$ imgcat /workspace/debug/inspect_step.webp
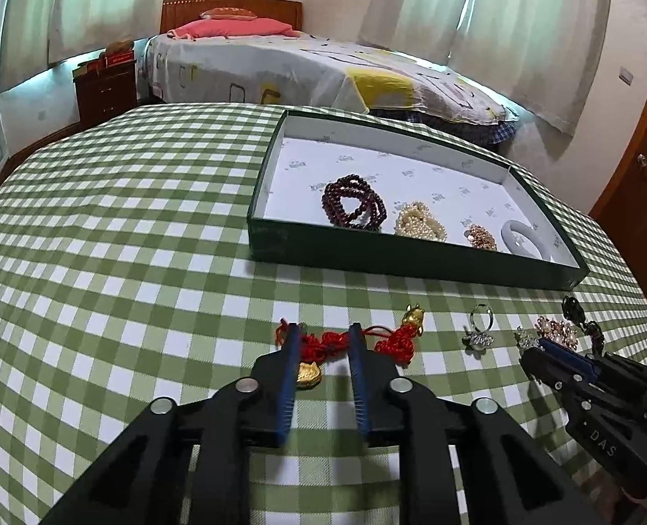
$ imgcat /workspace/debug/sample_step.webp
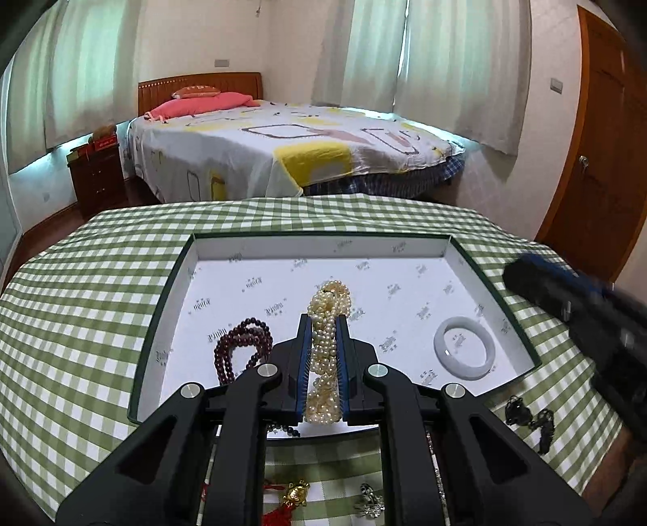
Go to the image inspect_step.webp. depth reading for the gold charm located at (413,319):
6.3 inches
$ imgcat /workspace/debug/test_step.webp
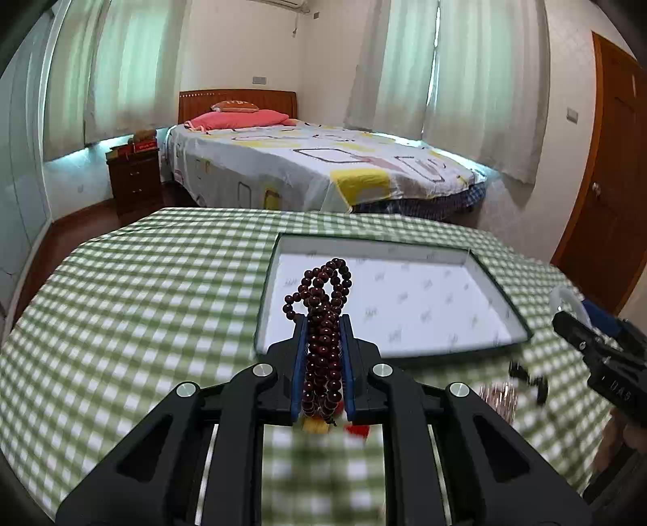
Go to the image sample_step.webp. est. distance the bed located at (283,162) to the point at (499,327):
17.3 inches
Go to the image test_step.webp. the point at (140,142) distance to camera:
56.1 inches
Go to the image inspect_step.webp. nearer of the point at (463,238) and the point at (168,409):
The point at (168,409)
